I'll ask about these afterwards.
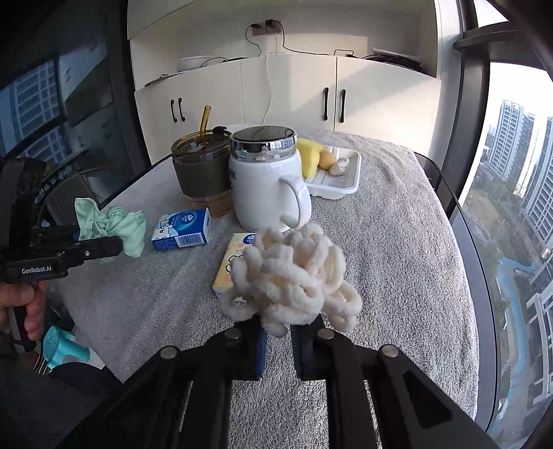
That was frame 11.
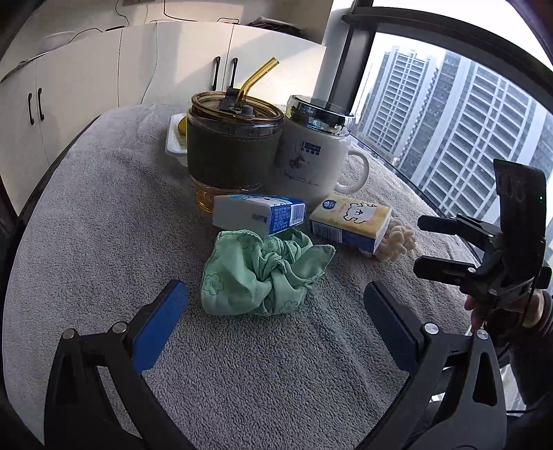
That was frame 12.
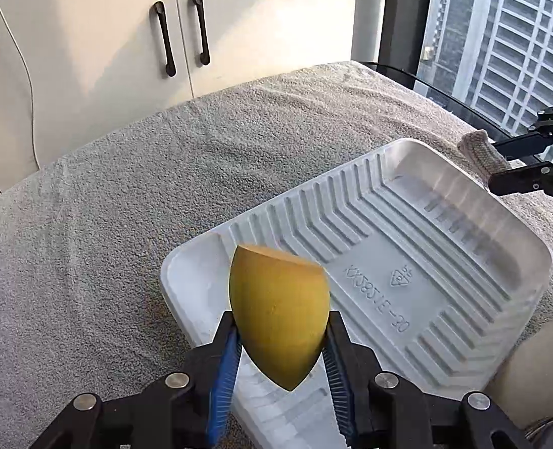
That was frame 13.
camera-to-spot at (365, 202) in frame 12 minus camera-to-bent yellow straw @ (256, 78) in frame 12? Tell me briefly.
Close to 5.8 centimeters.

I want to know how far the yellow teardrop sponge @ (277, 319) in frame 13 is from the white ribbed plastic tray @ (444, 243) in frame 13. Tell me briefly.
Close to 20.2 centimeters.

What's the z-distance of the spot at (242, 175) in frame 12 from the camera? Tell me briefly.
Depth: 18.1 centimeters.

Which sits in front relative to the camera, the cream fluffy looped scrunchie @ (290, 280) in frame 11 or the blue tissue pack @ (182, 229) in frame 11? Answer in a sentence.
It looks like the cream fluffy looped scrunchie is nearer.

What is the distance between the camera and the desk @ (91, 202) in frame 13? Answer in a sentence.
It's 28.8 centimeters away.

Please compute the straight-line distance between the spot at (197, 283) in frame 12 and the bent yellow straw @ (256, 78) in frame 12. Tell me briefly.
approx 18.0 centimeters

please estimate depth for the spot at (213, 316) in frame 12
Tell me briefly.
Approximately 14.1 centimeters.

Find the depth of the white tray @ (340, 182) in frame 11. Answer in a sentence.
Its depth is about 36.3 centimeters.

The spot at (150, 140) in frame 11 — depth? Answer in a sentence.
The depth is 105.0 centimeters.

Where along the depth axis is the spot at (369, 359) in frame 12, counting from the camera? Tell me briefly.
13.3 centimeters or so.

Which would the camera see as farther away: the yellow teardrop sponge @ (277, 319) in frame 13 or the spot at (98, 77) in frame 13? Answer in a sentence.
The spot at (98, 77) in frame 13 sits farther back.

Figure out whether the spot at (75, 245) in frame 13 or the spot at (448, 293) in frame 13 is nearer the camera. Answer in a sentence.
Pretty sure it's the spot at (448, 293) in frame 13.

